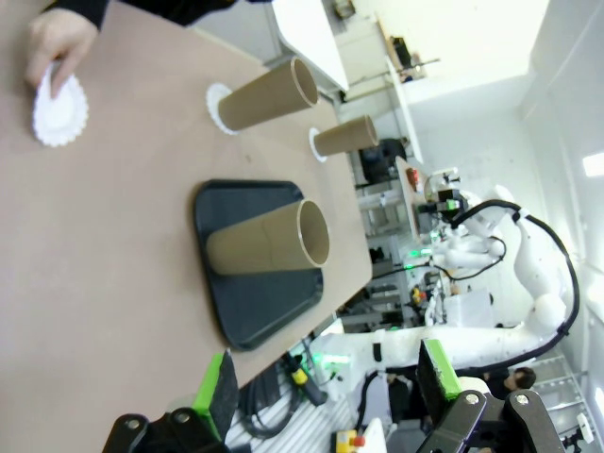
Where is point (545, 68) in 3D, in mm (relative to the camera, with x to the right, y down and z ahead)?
(2640, -1770, 2742)

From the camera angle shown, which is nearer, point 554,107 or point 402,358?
point 402,358

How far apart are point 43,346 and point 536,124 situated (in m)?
4.976

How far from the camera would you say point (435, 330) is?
2.826 ft

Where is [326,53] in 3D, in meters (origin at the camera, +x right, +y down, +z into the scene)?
(0.092, -0.698, 1.221)

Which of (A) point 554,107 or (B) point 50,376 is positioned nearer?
(B) point 50,376

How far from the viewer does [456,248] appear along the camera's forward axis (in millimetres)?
2260

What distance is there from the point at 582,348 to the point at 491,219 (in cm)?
360.8

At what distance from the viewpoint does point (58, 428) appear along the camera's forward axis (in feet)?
0.741

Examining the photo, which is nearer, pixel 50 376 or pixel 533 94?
pixel 50 376

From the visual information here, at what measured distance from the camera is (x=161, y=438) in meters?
0.081

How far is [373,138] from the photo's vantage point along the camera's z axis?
2.825ft

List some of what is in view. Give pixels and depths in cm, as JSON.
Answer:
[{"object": "tray", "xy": [256, 302], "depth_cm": 54.5}]

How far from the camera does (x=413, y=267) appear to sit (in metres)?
2.223

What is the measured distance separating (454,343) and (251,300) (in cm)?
56.6

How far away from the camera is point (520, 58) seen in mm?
3010

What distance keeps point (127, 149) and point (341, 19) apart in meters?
5.769

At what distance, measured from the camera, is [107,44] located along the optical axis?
1.169 feet
